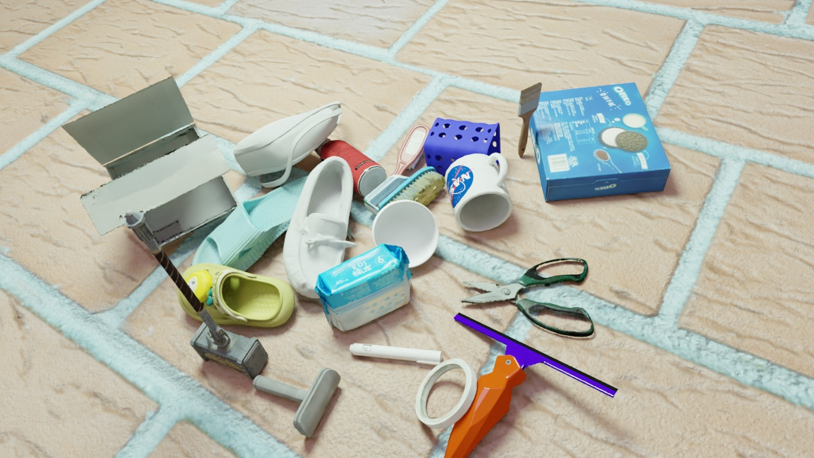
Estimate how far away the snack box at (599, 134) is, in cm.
101.7
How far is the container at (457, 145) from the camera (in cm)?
102.1
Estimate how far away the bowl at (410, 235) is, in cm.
91.5
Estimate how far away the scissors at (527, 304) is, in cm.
84.2
